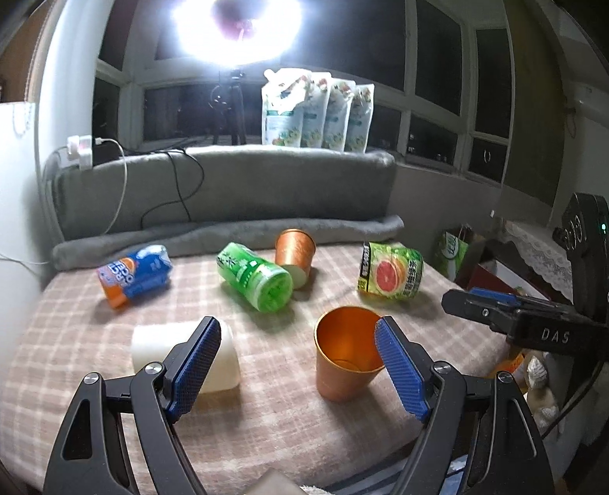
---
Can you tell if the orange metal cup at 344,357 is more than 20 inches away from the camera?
no

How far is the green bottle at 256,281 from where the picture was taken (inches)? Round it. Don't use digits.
eleven inches

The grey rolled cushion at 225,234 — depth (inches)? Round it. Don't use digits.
seventeen inches

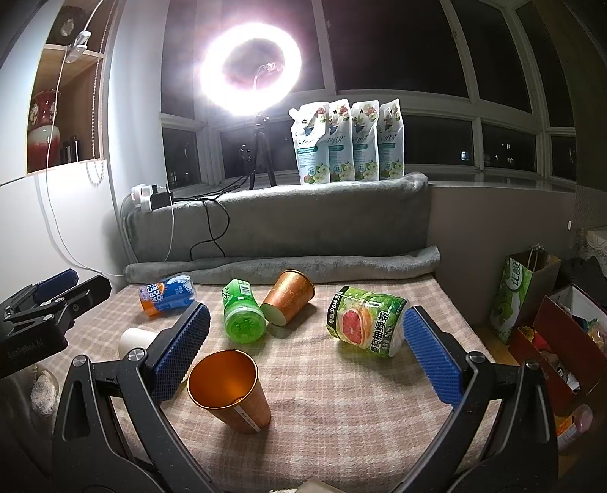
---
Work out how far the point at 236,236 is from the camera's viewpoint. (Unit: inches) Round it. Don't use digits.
twenty-one inches

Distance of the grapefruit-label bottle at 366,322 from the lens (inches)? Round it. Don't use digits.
ten inches

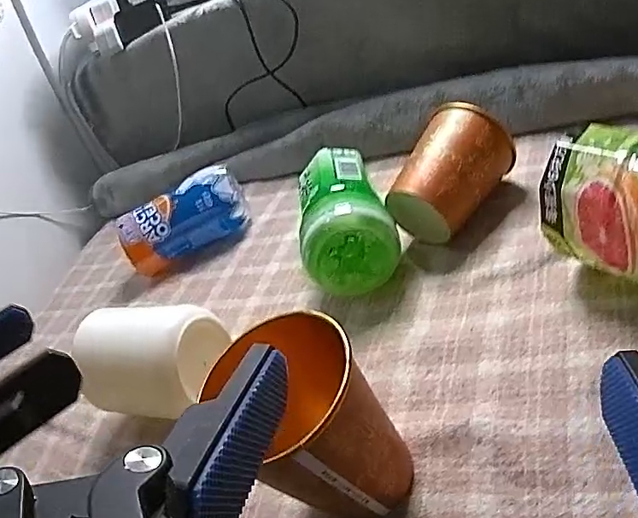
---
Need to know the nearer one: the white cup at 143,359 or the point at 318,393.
the point at 318,393

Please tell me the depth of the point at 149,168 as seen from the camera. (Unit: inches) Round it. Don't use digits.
twenty-five inches

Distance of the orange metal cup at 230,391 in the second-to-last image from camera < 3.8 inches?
no

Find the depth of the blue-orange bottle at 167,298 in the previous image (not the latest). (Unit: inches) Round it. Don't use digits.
sixteen inches

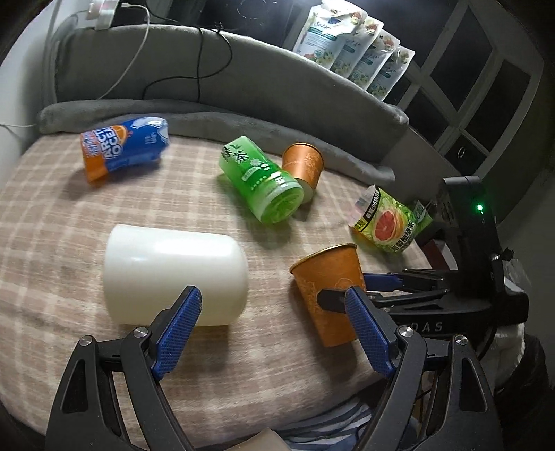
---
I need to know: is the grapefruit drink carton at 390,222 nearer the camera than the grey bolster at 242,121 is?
yes

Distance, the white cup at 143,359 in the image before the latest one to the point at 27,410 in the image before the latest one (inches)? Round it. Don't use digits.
six inches

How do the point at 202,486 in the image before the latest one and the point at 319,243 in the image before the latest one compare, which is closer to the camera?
the point at 202,486 in the image before the latest one

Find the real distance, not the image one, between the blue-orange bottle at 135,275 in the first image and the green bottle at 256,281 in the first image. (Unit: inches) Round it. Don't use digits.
seven inches

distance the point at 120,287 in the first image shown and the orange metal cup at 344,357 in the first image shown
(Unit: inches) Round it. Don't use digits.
twelve inches

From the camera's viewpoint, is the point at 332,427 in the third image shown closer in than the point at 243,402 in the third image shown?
no

